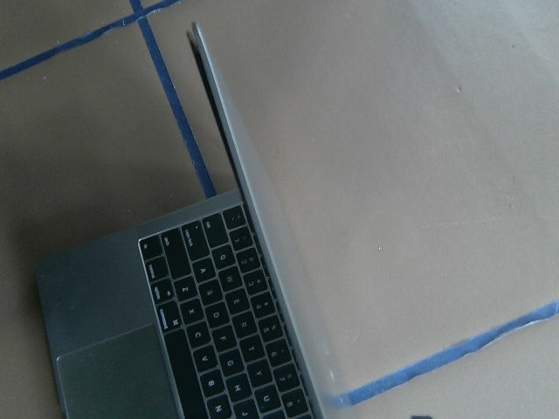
Report the depth value at point <466, 27>. Give it in m. -> About 0.373 meters
point <348, 315> further than 0.4 meters from cam
Answer yes or no. -> No
Please determine whether point <463, 366> is closer to the camera than point <263, 247>. Answer yes or no. -> No
Report the depth value at point <24, 275>. Give it in m. -> About 0.358 meters
Length of the straight line joining point <24, 275> and point <263, 247>? Give it in m. -> About 0.324 meters
